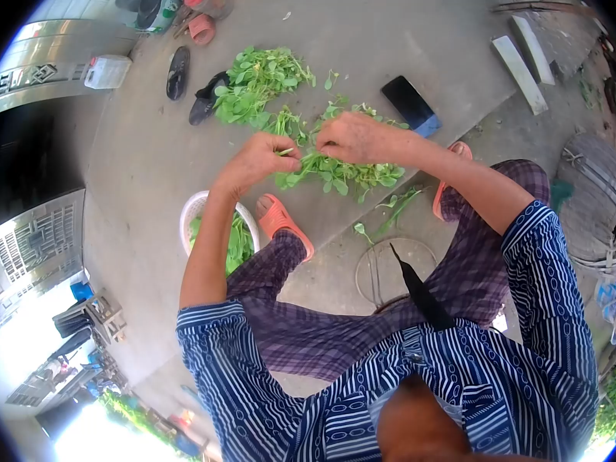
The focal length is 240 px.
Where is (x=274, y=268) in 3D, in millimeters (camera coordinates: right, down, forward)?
(-72, 81, 503)

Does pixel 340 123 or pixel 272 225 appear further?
pixel 272 225

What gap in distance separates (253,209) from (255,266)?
0.23m

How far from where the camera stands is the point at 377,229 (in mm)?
674

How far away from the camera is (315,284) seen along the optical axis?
31.22 inches

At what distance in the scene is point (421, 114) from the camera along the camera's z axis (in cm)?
47.9

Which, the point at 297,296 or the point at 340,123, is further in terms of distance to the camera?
the point at 297,296

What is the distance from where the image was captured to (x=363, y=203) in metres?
0.61

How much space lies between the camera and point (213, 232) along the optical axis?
0.27 m

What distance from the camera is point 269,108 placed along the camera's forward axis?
23.46 inches

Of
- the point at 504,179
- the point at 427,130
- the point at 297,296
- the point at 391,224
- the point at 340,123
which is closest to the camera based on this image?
the point at 504,179

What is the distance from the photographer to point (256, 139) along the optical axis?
28.0 cm

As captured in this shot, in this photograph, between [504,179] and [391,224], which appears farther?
[391,224]

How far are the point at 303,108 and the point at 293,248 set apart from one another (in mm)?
373

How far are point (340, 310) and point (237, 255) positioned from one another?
0.42 meters

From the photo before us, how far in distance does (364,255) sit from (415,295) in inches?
13.72

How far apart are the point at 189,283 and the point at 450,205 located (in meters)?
0.57

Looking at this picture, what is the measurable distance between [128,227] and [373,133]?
1.20 m

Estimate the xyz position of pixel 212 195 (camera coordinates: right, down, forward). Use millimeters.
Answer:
(-116, -43, 269)

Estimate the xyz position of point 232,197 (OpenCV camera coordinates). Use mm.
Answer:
(-94, -42, 283)

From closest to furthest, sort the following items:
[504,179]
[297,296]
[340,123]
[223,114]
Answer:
[504,179] < [340,123] < [223,114] < [297,296]

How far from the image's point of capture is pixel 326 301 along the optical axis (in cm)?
81.3

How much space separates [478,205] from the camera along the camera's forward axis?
0.23 m
